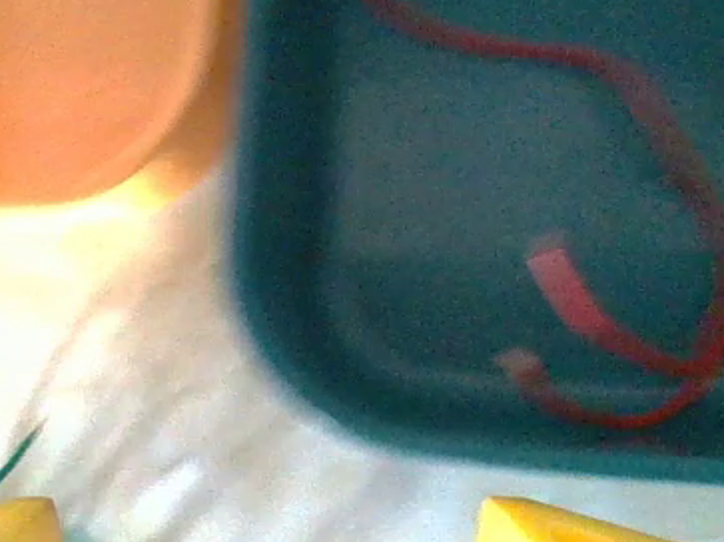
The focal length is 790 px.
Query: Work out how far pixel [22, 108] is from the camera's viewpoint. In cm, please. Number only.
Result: 27.8
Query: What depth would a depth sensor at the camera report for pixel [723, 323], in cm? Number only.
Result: 23.4
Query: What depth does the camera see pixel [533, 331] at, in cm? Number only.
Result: 24.1
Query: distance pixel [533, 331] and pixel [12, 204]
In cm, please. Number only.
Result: 15.4
